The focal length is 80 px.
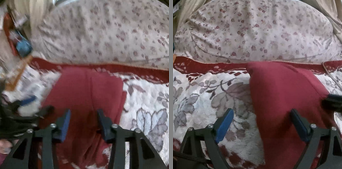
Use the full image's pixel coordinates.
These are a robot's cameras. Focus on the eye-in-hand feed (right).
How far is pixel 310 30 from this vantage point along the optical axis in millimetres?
401

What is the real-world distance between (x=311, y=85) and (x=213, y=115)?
24.8cm

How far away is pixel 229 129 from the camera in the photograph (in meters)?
0.145

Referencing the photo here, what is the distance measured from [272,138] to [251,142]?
0.064 metres

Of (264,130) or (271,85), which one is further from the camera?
(271,85)

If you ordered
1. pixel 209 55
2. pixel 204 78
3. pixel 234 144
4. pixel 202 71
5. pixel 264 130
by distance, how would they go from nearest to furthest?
pixel 264 130
pixel 234 144
pixel 204 78
pixel 202 71
pixel 209 55

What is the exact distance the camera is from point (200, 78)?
307 millimetres

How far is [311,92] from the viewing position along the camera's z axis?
0.145 meters

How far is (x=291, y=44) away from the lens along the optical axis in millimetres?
412

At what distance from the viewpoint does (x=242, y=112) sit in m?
0.177

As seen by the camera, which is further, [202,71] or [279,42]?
[279,42]

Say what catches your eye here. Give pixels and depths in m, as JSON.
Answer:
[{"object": "big pillow", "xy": [257, 32], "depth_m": 0.388}, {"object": "dark red garment", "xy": [282, 93], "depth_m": 0.133}, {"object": "flowered blanket", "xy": [198, 93], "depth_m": 0.216}]

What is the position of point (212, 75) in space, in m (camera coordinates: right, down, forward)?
(-0.197, -0.041, 0.306)

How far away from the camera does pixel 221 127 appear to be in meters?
0.072

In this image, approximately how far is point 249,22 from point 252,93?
44.1cm

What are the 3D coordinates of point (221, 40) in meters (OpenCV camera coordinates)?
(-0.221, -0.267, 0.390)

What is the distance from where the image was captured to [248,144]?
0.125m

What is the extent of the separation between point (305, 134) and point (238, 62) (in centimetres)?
44.6
